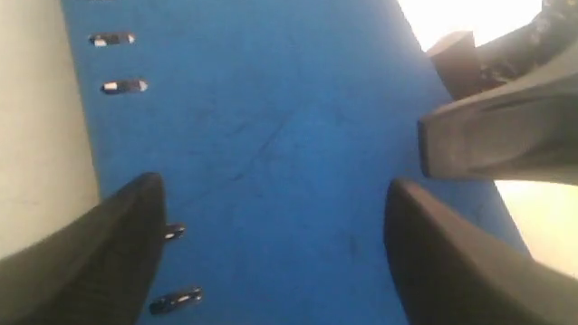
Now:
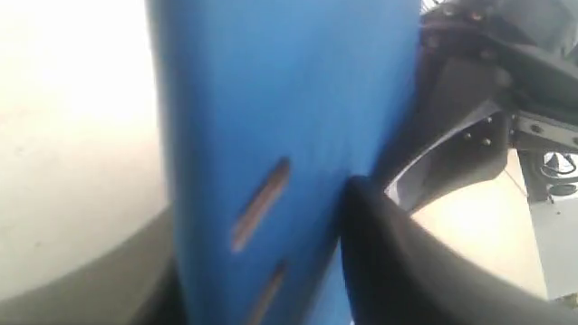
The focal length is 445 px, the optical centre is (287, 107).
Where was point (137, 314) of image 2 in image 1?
on the gripper
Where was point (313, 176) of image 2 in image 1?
moved
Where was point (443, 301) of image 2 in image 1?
on the gripper
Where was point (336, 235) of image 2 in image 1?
on the gripper
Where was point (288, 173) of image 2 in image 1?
moved
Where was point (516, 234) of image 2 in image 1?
out of view
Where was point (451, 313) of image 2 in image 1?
on the gripper
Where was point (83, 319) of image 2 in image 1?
on the gripper
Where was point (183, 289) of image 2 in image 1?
on the gripper
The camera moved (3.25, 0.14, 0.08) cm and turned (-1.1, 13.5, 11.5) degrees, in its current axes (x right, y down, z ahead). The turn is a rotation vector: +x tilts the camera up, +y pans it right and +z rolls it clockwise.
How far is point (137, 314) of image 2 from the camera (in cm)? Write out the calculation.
Match in image 1: it moves with the camera, so can't triangulate
Depth by eye ~ 5.5 cm
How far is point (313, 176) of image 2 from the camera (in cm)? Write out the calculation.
Match in image 1: it moved, so can't triangulate
Depth by eye ~ 9.2 cm
